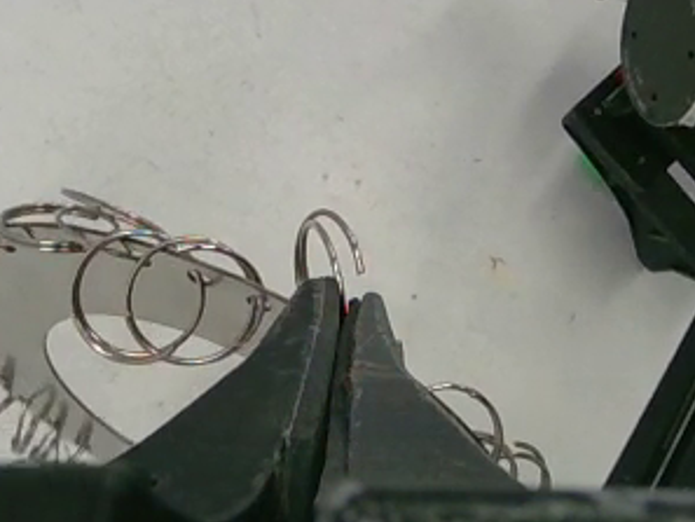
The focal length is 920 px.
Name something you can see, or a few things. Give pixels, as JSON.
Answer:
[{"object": "keyring", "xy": [15, 310]}]

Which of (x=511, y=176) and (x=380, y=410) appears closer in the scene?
(x=380, y=410)

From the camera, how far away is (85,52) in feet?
1.619

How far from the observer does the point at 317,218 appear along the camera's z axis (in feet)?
1.548

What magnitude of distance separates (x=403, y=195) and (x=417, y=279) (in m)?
0.049

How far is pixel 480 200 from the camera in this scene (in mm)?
506

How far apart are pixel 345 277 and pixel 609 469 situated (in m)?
0.163

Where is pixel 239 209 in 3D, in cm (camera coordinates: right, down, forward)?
(-5.5, -2.7, 47.6)

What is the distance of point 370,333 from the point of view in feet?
0.394

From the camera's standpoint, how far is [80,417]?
0.422 meters

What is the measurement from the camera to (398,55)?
53.4 cm

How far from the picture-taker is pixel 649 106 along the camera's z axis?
0.332 m

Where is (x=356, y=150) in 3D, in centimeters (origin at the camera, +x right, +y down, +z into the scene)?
(0.5, -6.0, 50.2)

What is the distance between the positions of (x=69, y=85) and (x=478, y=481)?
451 millimetres

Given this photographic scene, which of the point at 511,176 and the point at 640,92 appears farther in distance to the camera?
the point at 511,176

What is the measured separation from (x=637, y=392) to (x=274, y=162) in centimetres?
22.5

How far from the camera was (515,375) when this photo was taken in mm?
471

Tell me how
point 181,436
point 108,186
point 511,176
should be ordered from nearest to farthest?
point 181,436, point 108,186, point 511,176
